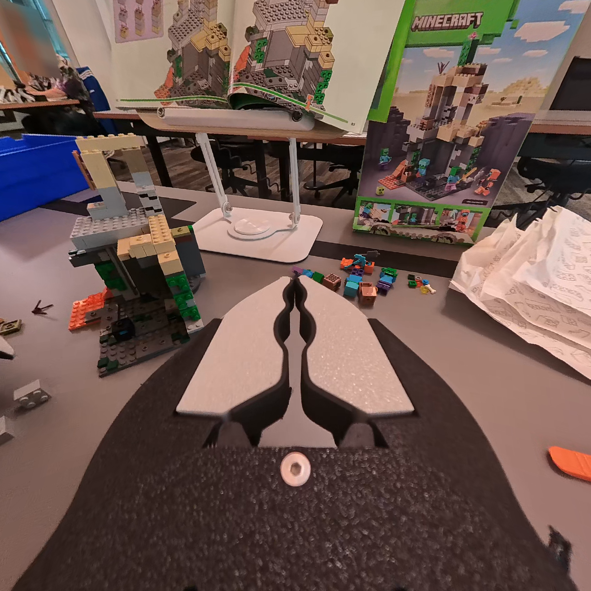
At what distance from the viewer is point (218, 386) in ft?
0.230

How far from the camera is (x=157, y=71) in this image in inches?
12.65

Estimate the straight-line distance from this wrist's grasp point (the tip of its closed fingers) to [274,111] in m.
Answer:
0.243

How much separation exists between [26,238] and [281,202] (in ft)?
1.506

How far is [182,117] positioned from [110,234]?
0.635 ft

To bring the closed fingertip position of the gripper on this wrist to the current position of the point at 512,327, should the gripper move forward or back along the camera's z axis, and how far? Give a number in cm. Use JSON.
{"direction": "forward", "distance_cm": 10.4}

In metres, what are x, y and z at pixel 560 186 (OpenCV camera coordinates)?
(1.599, -0.655, 1.497)

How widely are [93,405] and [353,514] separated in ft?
0.802

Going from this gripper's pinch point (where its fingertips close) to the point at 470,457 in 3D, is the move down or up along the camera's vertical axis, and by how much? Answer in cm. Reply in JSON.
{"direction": "down", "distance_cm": 4.4}

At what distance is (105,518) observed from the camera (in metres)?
0.043

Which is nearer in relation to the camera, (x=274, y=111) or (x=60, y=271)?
(x=274, y=111)

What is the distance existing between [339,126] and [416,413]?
28.9 centimetres

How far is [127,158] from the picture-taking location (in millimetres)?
233

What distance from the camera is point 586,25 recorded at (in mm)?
3214

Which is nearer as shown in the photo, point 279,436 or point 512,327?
point 279,436

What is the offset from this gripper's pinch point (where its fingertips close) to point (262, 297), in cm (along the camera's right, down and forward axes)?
(-1.5, 0.9, -3.6)

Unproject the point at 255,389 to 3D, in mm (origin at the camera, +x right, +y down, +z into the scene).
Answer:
(-11, 26, 69)

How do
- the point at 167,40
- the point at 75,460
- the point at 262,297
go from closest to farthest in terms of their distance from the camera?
the point at 262,297 → the point at 75,460 → the point at 167,40

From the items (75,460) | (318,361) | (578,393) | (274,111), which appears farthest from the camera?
(274,111)

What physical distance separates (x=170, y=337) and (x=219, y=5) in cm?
36.9

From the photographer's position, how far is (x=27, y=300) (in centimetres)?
30.6

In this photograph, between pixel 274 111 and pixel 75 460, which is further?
pixel 274 111

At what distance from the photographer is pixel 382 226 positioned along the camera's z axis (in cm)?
40.8

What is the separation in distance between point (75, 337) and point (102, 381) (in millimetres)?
76

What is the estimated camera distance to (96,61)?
3920 mm

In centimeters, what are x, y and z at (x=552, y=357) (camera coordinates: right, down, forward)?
(24.3, 5.9, 23.4)

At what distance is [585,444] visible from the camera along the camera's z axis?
0.586ft
